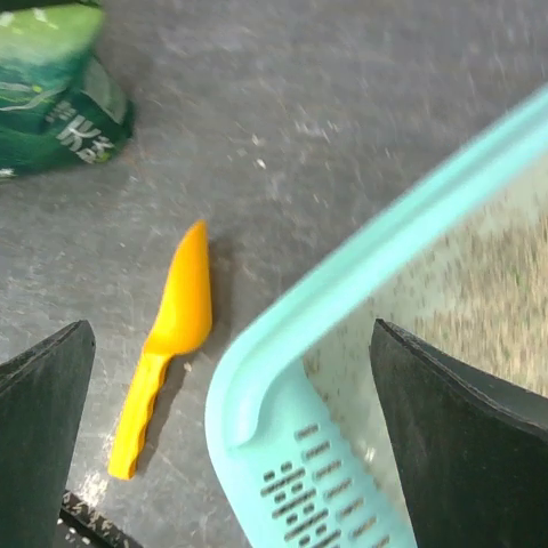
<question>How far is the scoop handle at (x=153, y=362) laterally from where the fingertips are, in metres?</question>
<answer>Left by 0.068 m.</answer>
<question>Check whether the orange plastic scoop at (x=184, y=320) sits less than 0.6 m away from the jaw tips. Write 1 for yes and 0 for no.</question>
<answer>1</answer>
